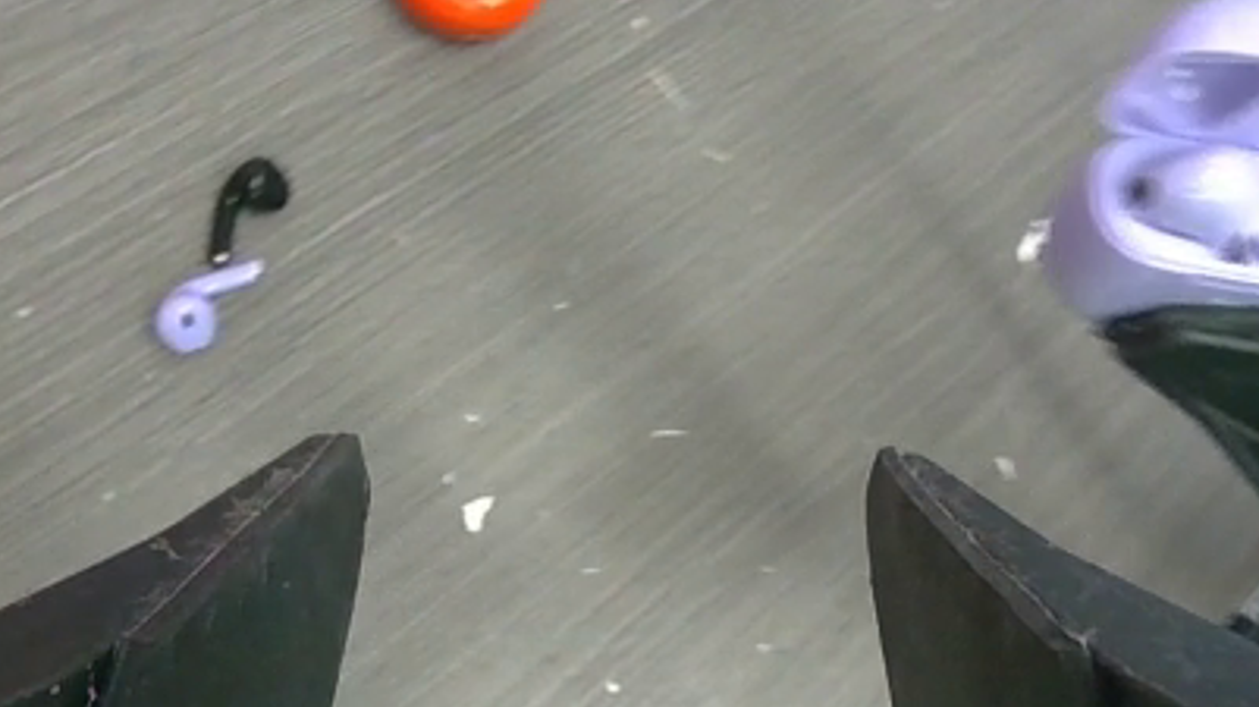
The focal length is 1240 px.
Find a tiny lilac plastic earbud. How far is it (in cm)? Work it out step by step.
Location: (183, 322)
Edge pixels: (168, 348), (225, 269)
Apparent span = sqrt((225 - 168)^2 + (348 - 269)^2) = 97 px
Real span: about 2.6 cm
Distance from the camera = focal length * real span / apparent span = 1240 * 2.6 / 97 = 33.2 cm
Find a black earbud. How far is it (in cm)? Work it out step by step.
Location: (255, 190)
Edge pixels: (212, 234), (278, 171)
Apparent span = sqrt((278 - 212)^2 + (234 - 171)^2) = 91 px
Real span: about 2.5 cm
Distance from the camera = focal length * real span / apparent span = 1240 * 2.5 / 91 = 34.1 cm
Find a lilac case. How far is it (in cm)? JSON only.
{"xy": [1232, 199], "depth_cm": 16.6}
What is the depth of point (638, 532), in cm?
36.4
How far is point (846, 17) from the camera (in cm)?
43.9
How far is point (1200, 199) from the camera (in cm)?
16.6
